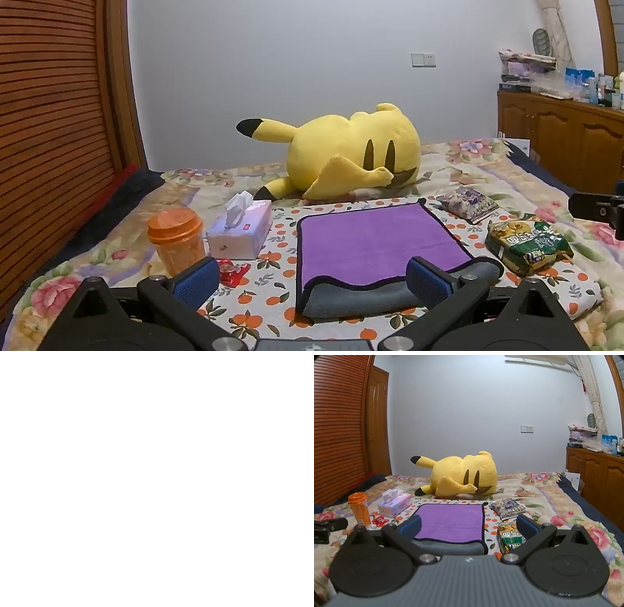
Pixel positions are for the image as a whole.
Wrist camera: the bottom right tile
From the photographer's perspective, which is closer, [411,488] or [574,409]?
[411,488]

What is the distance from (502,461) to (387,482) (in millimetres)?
1372

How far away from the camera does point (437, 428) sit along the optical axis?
1.790 m

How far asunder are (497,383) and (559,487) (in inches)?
59.56

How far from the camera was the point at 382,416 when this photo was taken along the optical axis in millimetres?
1670

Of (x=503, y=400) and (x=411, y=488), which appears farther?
(x=503, y=400)

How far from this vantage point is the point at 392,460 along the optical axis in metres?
2.010

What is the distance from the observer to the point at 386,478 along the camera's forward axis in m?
1.070

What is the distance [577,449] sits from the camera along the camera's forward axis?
1.323 metres

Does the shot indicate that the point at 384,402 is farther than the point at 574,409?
Yes

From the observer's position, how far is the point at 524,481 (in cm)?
98.6

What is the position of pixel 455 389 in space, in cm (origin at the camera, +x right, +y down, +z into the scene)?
(-19.3, -122.6, 161.4)

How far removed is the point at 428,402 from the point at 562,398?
1.872 m

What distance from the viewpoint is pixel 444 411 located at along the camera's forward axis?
171.7 centimetres

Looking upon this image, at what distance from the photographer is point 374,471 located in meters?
1.005

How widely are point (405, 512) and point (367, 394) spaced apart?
1052mm

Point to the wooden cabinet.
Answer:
(599,475)

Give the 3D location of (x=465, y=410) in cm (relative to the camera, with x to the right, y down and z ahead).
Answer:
(-5.8, -91.8, 168.4)
